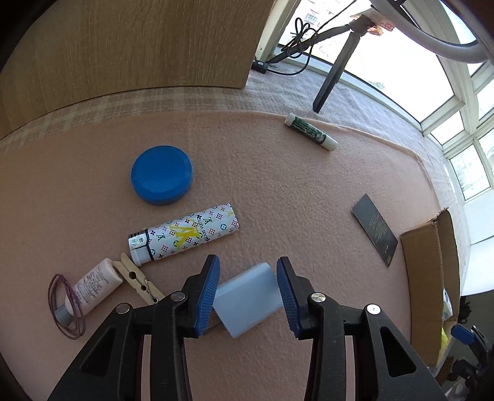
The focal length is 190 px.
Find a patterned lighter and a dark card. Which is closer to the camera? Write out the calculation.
Patterned lighter: at (185, 234), depth ≈ 12.5 cm
Dark card: at (375, 230), depth ≈ 19.9 cm
Depths: 12.5 < 19.9
Closer: patterned lighter
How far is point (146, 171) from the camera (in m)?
0.129
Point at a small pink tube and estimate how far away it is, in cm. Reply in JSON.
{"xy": [93, 285], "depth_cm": 8.5}
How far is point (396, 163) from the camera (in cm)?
29.0
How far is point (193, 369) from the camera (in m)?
0.100
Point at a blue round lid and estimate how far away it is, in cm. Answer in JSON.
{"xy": [161, 174], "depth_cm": 13.2}
